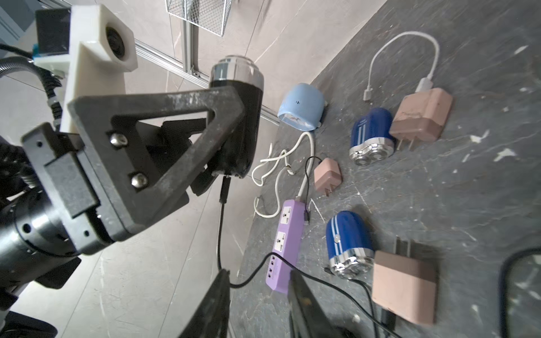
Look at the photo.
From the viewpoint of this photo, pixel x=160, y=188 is 95 mm away.
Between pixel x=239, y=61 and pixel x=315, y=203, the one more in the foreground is pixel x=239, y=61.
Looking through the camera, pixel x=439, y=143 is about 196 mm away.
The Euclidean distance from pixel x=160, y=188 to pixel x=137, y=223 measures 18 mm.
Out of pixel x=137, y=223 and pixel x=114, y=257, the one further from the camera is pixel x=114, y=257.
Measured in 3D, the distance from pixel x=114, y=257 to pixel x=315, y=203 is 641 mm.
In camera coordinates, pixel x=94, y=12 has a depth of 118 mm.
